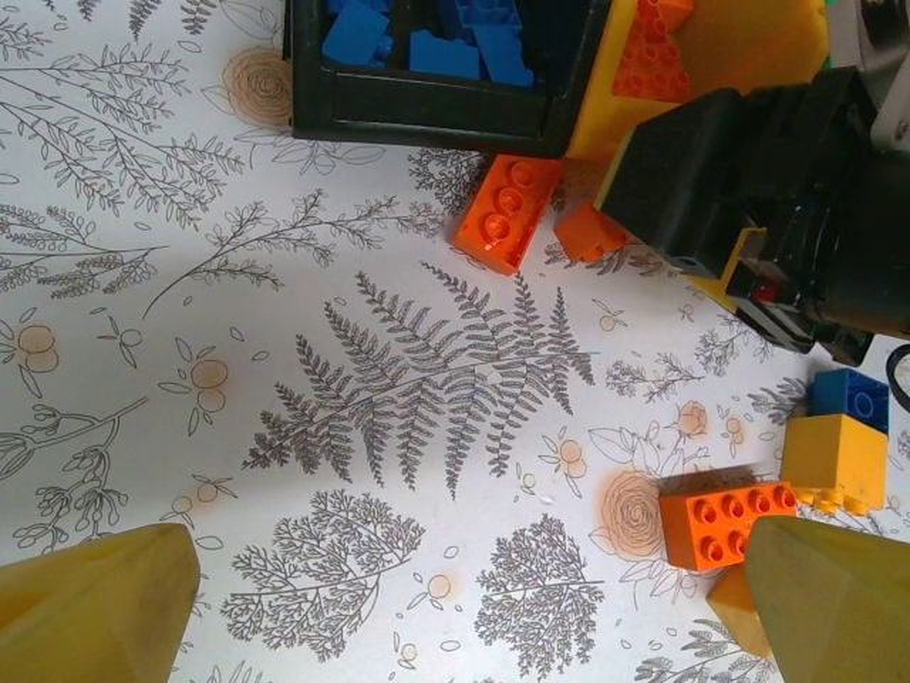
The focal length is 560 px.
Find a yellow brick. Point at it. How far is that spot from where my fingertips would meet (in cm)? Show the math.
Where the fingertips would meet: at (470, 545), depth ~ 9.4 cm
Yellow brick: at (728, 598), depth ~ 25.2 cm
Forward = object depth - fingertip depth = 25.2 - 9.4 = 15.8 cm
Right of the fingertips ~ 12.2 cm
Down from the fingertips ~ 8.3 cm
Distance = sqrt(forward**2 + right**2 + down**2) = sqrt(15.8**2 + 12.2**2 + 8.3**2) = 21.6 cm
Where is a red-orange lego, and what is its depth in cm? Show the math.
Pixel: (498, 228)
Edge pixels: (480, 192), (537, 221)
Size in pixels = sqrt((537 - 480)**2 + (221 - 192)**2) = 64 px
Actual size ~ 3.0 cm
Distance from the camera = focal length * actual size / size in pixels = 560 * 3.0 / 64 = 26.2 cm
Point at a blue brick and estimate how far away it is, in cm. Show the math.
Pixel: (356, 41)
Edge pixels: (334, 24), (388, 53)
Size in pixels = sqrt((388 - 334)**2 + (53 - 24)**2) = 61 px
Actual size ~ 2.4 cm
Distance from the camera = focal length * actual size / size in pixels = 560 * 2.4 / 61 = 22.0 cm
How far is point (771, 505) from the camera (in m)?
0.254
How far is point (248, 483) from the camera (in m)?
0.205
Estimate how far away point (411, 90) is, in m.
0.216
